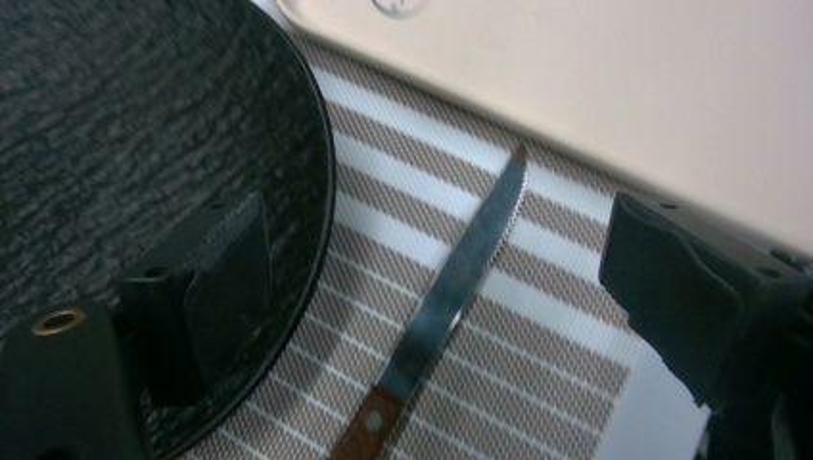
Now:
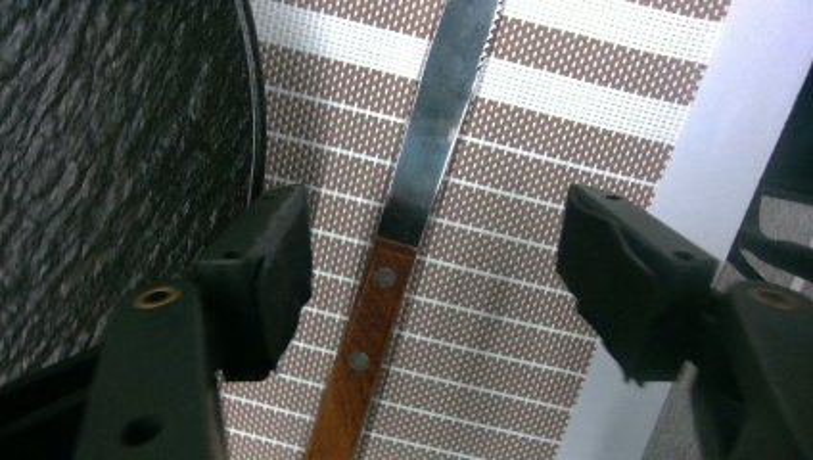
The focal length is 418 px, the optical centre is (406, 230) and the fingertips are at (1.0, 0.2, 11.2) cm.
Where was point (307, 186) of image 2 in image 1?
[332, 329]
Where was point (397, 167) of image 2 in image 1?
[406, 331]
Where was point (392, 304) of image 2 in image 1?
[373, 449]
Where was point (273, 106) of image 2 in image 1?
[327, 264]
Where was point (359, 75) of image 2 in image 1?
[396, 260]
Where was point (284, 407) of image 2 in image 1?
out of view
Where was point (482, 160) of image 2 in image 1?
[473, 343]
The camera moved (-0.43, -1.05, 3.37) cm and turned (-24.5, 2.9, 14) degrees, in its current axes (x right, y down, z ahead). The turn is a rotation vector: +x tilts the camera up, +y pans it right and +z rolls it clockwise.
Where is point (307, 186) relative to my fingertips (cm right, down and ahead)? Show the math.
Match in image 1: (332, 329)
Lens distortion: small
Corrected for the turn = (332, 329) rotated by (24.5, -2.9, -14) degrees = (315, 167)
Parallax in y = 167 - 186 = -19 px
Pixels from centre = 167 - 230 = -63 px
Depth = (focal length * move down - pixels from centre * move ahead) / parallax = (418 * (-1.05) - (-63) * 3.37) / (-19) = (-438.9 - (-212.31)) / (-19) = -226.59 / (-19) = 11.9 cm
Right of the camera = (x - centre x) * depth / focal length = (307 - 406) * 11.9 / 418 = -2.8 cm
Down from the camera = (y - centre y) * depth / focal length = (186 - 230) * 11.9 / 418 = -1.3 cm
From the fingertips = (right, down, depth) - fingertips = (-2.8, -1.3, 11.9) - (1.0, 0.2, 11.2) = (-3.8, -1.5, 0.7) cm
Is that point where the fingertips would close? maybe
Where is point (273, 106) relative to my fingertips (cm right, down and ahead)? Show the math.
Match in image 1: (327, 264)
Lens distortion: small, but the point shifts too little to triangulate reliably
Depth by eye ≈ 12.3 cm
Right of the camera = (x - centre x) * depth / focal length = (273 - 406) * 12.3 / 418 = -3.9 cm
Down from the camera = (y - centre y) * depth / focal length = (106 - 230) * 12.3 / 418 = -3.6 cm
From the fingertips = (right, down, depth) - fingertips = (-3.9, -3.6, 12.3) - (1.0, 0.2, 11.2) = (-4.9, -3.8, 1.1) cm
Is that point where the fingertips would close? no
